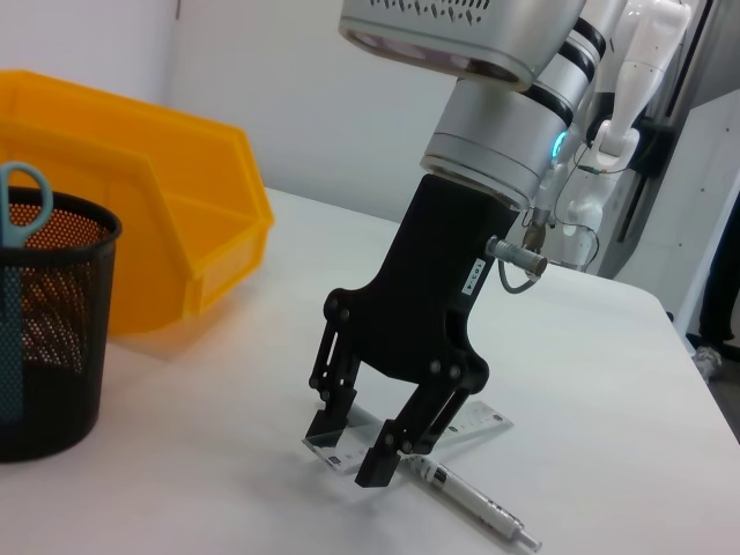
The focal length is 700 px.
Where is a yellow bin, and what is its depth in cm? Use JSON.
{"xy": [176, 174], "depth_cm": 53.2}
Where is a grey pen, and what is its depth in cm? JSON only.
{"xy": [433, 473], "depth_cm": 36.8}
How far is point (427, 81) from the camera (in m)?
0.82
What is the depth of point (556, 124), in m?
0.30
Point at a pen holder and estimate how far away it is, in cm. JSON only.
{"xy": [54, 280], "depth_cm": 29.4}
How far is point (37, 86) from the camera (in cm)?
53.6
